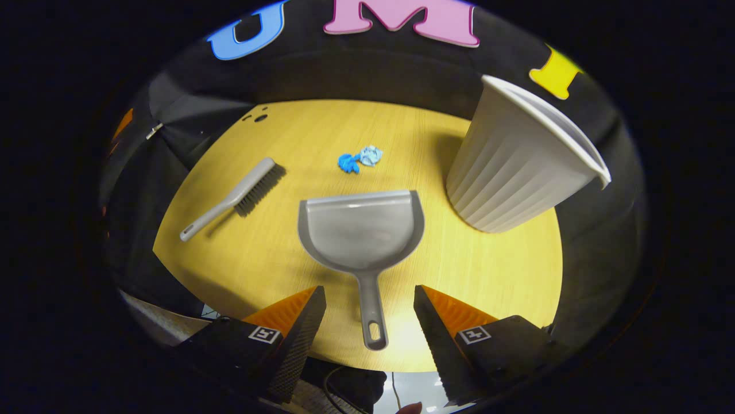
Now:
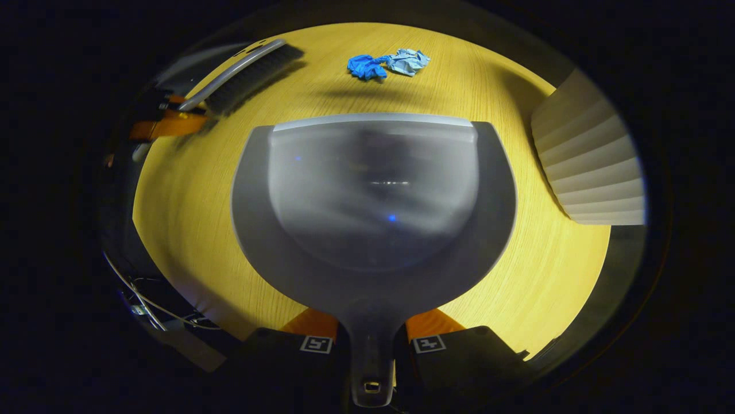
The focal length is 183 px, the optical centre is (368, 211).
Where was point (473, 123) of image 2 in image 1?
[409, 191]
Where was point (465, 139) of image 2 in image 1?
[403, 201]
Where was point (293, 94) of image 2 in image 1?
[306, 178]
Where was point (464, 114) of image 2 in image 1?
[403, 187]
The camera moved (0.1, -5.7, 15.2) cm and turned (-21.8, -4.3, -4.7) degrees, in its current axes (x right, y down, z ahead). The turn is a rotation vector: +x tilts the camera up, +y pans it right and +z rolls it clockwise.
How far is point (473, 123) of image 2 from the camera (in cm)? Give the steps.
Match in image 1: (409, 191)
Lens distortion: too large to triangulate
Depth by eye ≈ 15.1 cm
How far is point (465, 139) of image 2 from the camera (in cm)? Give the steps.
Match in image 1: (403, 201)
Lens distortion: too large to triangulate
Depth by eye ≈ 15.2 cm
